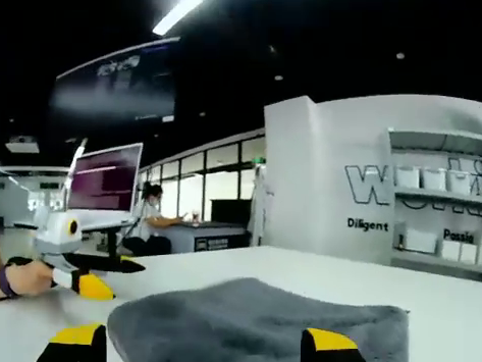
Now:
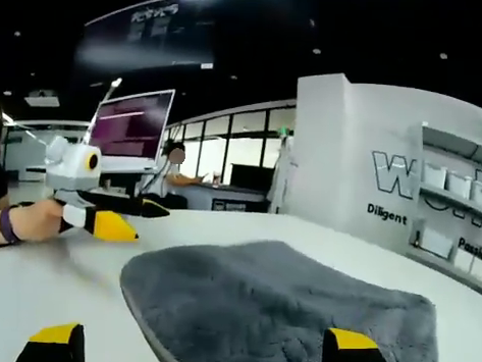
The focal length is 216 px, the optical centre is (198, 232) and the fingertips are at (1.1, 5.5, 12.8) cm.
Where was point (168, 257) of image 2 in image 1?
[146, 305]
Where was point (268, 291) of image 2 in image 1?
[230, 327]
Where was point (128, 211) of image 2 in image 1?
[109, 268]
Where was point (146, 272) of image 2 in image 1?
[127, 319]
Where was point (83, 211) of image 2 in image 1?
[69, 275]
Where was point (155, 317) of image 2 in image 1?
[136, 355]
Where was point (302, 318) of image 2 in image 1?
[260, 347]
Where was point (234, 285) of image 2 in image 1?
[201, 324]
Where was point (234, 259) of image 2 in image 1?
[203, 301]
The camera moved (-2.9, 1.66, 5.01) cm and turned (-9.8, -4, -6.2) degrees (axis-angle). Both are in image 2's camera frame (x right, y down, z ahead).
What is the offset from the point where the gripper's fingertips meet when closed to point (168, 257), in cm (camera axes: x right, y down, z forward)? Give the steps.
Same point in image 1: (146, 305)
Lens distortion: too large to triangulate
Depth: about 28.7 cm
Right of the camera = (x - centre x) * depth / focal length = (168 - 198) * 28.7 / 216 = -4.0 cm
Down from the camera = (y - centre y) * depth / focal length = (257 - 232) * 28.7 / 216 = 3.3 cm
Offset = (right, down, depth) - fingertips = (-4.0, 3.3, 28.7) - (1.1, 5.5, 12.8) = (-5.1, -2.2, 15.9) cm
Between the fingers? no
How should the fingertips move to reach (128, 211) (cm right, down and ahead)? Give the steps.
Same point in image 1: (109, 268)
Lens distortion: too large to triangulate
Depth: about 33.9 cm
Right of the camera: about -11.4 cm
Down from the camera: about -3.4 cm
Offset = (right, down, depth) - fingertips = (-11.4, -3.4, 33.9) - (1.1, 5.5, 12.8) = (-12.5, -8.9, 21.1) cm
Between the fingers? no
